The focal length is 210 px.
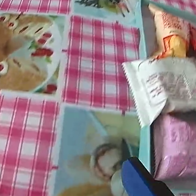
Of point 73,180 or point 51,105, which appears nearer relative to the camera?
point 73,180

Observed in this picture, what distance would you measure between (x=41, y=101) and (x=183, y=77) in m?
0.136

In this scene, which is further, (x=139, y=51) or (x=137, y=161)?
(x=139, y=51)

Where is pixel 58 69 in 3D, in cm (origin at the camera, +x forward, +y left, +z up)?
(21.4, 4.0, 3.0)

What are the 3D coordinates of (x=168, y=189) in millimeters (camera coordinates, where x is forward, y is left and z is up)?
(86, -34, -40)

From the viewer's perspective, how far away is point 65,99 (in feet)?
0.659

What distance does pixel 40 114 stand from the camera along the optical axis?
18.9cm

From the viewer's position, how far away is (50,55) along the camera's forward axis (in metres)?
0.220

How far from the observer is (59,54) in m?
0.224

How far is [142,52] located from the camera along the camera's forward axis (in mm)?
228

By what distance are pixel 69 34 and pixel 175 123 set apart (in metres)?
0.152

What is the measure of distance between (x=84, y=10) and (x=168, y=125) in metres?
0.181

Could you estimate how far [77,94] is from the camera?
0.207 m

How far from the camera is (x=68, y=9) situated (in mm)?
260

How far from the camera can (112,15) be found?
275mm

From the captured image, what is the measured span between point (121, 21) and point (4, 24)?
0.500 feet

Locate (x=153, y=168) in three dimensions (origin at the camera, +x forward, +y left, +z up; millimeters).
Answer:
(157, -46, -53)

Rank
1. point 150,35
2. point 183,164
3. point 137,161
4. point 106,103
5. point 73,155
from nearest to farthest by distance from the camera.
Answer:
point 137,161, point 183,164, point 73,155, point 106,103, point 150,35

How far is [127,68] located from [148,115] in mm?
51

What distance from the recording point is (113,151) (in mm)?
189

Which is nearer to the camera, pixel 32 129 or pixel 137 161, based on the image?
pixel 137 161

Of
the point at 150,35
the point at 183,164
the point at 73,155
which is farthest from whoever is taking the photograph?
the point at 150,35

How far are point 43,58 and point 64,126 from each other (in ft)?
0.259
